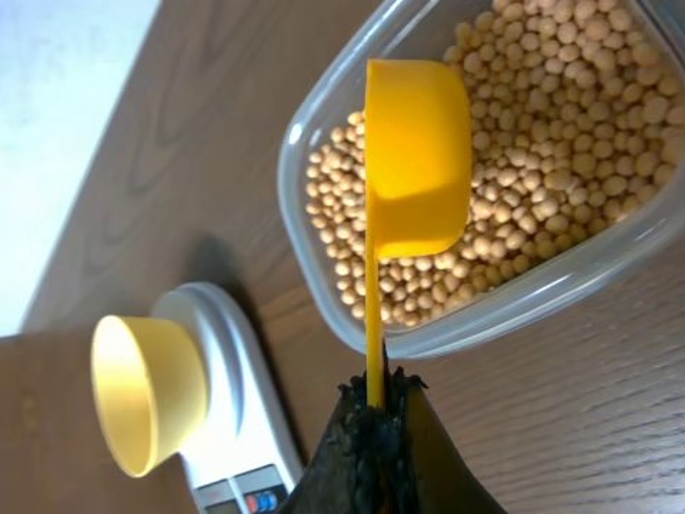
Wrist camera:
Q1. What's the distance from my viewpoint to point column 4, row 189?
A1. 60.4 centimetres

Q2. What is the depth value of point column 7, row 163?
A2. 56.6 centimetres

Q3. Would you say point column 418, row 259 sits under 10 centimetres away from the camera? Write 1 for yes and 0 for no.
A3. 0

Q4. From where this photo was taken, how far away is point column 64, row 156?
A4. 58.9 centimetres

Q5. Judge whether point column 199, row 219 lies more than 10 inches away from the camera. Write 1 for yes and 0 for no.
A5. 1

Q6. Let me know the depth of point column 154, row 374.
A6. 31.3 centimetres

